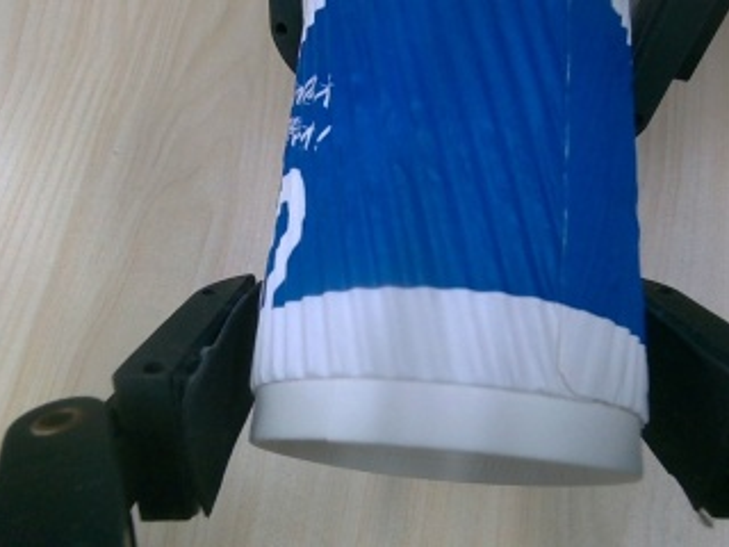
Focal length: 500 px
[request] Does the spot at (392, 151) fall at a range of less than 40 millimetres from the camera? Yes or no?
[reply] No
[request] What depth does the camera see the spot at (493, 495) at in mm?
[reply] 165 millimetres
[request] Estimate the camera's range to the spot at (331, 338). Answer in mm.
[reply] 62 millimetres
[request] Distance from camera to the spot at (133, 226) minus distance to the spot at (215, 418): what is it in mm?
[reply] 127 millimetres
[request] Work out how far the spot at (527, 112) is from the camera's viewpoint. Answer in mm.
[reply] 62 millimetres
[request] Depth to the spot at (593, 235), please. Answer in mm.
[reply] 62 millimetres
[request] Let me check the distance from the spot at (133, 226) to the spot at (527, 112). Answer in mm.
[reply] 183 millimetres
